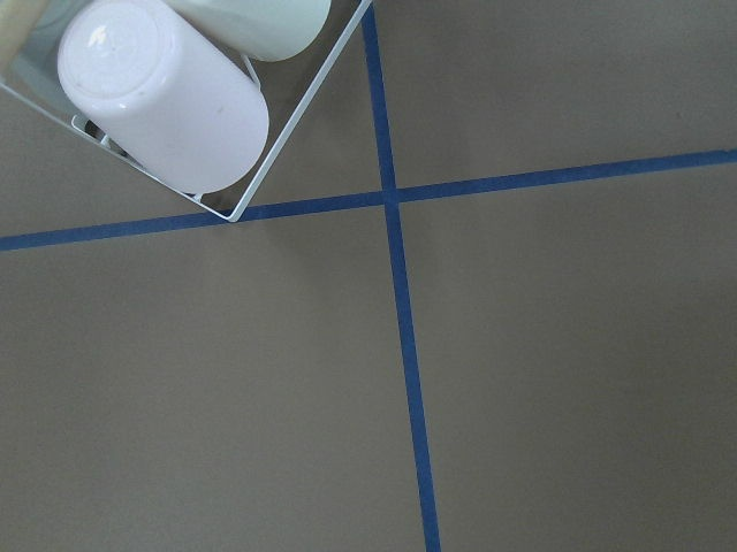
Could you work out the distance between the spot at pixel (x=691, y=139) and the spot at pixel (x=244, y=155)? Use centimetres. Answer in a sentence.
I'd say 30.1 cm.
depth from camera for the spot at pixel (x=678, y=52)
Use centimetres. Answer in a sentence.
It's 37.0 cm away.
Report the depth value at the spot at pixel (x=691, y=139). Use centimetres. Tell me briefly.
Around 36.7 cm.
What's the depth to the spot at pixel (x=244, y=155)? Use centimetres. Answer in a sentence.
The spot at pixel (x=244, y=155) sits about 27.6 cm away.
